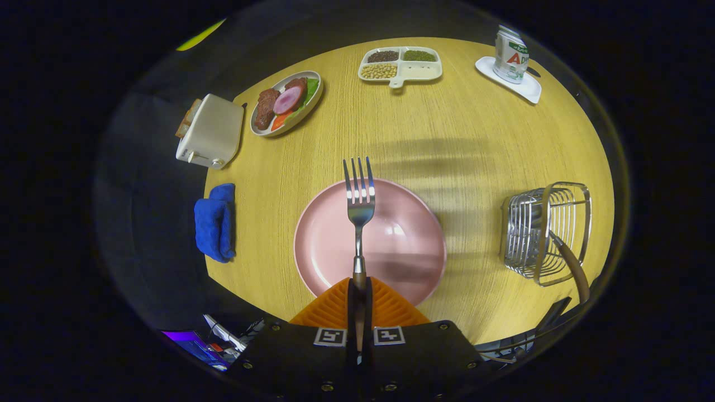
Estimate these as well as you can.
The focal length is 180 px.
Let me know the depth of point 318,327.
6 cm.
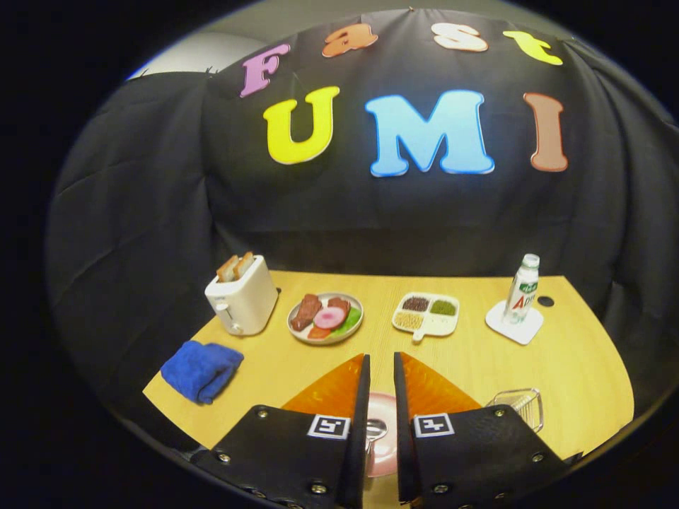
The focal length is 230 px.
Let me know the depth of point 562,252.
42 cm.
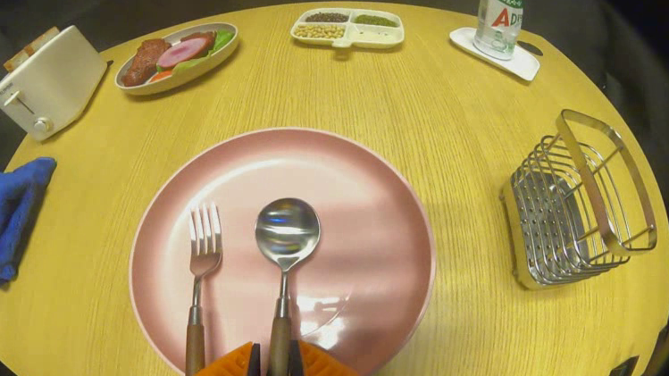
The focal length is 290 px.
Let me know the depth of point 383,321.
15 cm.
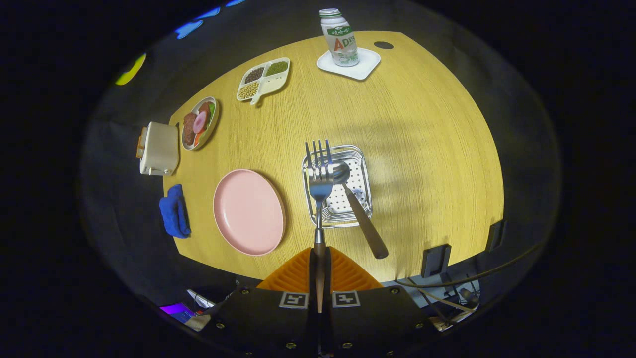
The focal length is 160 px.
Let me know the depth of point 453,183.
22 cm.
